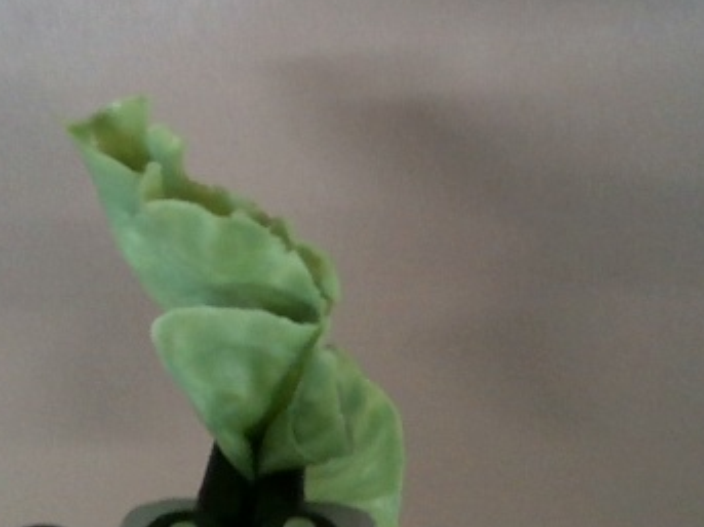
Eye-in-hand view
Report the depth value at point column 401, row 411. [inches]
Answer: Roughly 12.4 inches.
Now find how far point column 354, row 454 is from point column 401, row 411. [inches]
Answer: It comes to 6.3 inches.
Could you estimate how far point column 487, row 349 is from the camera? [inches]
Answer: I'd say 12.0 inches.
Point column 518, row 470 is how far from the camera? [inches]
Answer: Maybe 12.8 inches.
Checking: how far is point column 144, row 134 from my camera right now? [inches]
Answer: 5.6 inches.
Give the depth of point column 171, row 513 relative to the camera. [inches]
Answer: 4.9 inches or so.
What depth would a depth sensor at the camera report for point column 105, row 421? [inches]
Answer: 12.5 inches from the camera.
Range to point column 354, row 454? [inches]
Answer: It's roughly 6.1 inches from the lens.
